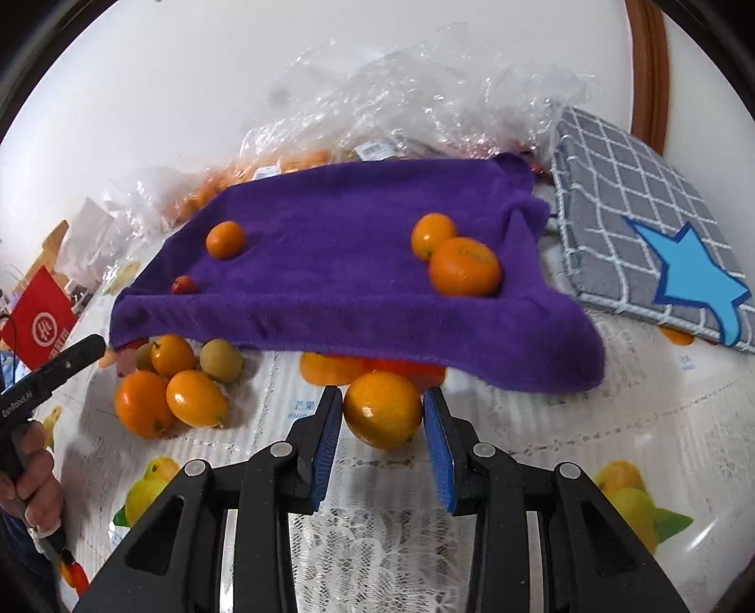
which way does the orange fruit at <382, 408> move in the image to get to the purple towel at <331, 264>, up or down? Up.
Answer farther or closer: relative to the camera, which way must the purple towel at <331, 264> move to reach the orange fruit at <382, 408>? Closer.
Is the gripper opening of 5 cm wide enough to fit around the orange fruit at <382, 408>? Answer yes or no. Yes.
